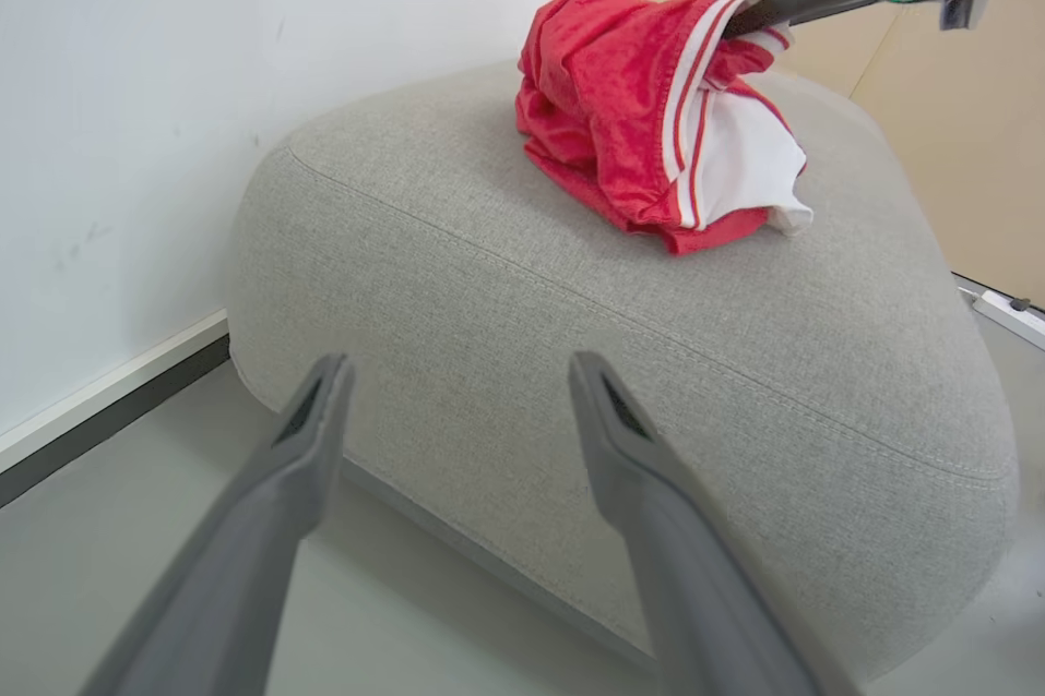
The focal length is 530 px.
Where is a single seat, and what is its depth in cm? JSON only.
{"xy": [621, 347], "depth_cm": 30.3}
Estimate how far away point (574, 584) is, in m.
0.375
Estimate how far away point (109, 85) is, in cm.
38.6
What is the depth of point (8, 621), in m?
0.393
